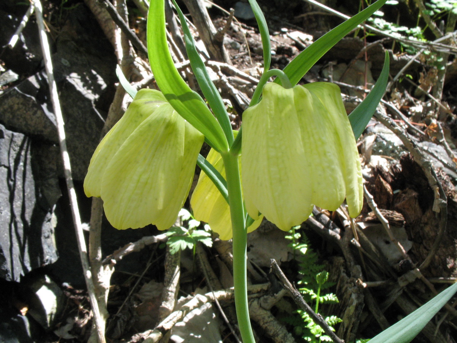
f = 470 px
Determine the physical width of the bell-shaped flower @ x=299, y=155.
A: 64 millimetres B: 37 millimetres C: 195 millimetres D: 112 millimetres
B
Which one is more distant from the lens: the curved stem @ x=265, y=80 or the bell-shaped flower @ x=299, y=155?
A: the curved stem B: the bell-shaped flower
A
